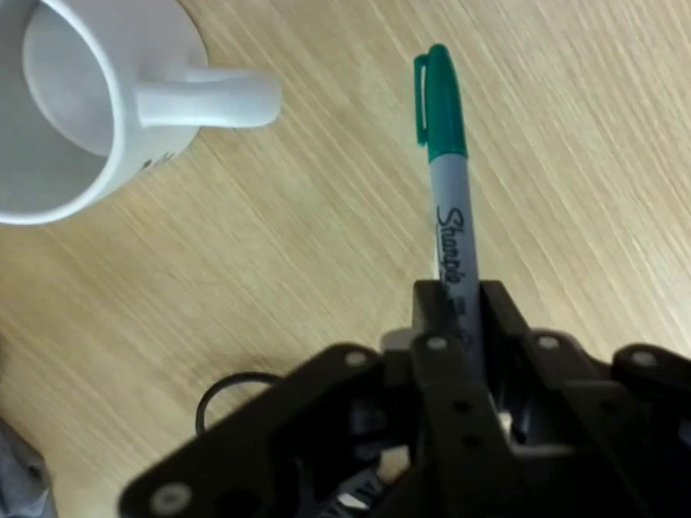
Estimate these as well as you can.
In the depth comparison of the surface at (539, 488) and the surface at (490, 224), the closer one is the surface at (539, 488).
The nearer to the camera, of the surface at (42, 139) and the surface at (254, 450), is the surface at (254, 450).
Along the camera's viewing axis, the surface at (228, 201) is 31.8cm out.
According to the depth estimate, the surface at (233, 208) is 32.0cm from the camera.
